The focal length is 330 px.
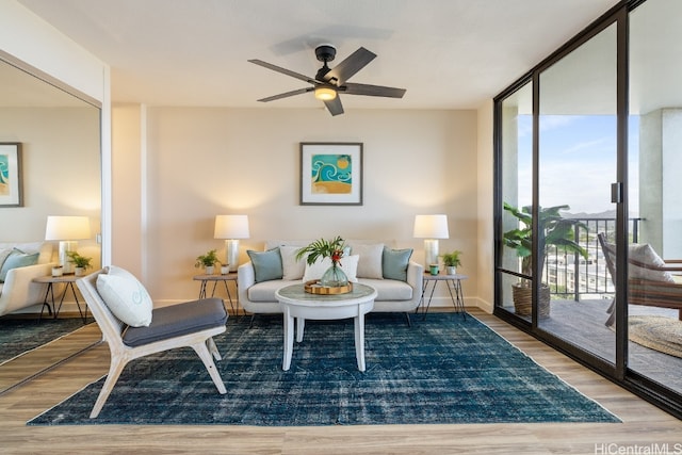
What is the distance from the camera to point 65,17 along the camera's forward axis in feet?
7.86

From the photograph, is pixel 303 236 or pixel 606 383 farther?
pixel 303 236

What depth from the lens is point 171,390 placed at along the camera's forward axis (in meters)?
2.19

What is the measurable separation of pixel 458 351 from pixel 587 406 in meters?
0.97

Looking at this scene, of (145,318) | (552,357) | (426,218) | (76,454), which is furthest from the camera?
(426,218)

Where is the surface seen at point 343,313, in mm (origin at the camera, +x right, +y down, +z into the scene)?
(20, 647, 2465)

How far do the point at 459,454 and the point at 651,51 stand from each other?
2822 mm

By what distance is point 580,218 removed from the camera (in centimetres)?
274

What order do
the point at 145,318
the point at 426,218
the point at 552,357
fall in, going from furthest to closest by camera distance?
the point at 426,218 > the point at 552,357 > the point at 145,318

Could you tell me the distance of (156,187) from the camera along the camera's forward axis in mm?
4266

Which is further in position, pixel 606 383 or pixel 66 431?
pixel 606 383

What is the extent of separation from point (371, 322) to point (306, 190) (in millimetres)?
1860

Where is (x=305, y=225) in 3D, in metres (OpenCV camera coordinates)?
(-0.47, -0.03, 4.35)

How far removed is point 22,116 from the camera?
2.28m

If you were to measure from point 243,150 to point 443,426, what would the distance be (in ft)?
12.3

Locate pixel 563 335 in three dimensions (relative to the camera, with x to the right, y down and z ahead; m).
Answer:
(1.94, 0.94, 2.88)

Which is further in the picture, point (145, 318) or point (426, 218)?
point (426, 218)

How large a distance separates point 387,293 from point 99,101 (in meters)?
3.35

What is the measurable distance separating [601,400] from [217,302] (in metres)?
2.68

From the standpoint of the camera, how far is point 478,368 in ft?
8.23

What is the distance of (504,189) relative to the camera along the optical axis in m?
3.90

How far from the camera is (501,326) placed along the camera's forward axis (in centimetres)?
354

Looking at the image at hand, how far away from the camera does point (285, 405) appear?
2016 millimetres
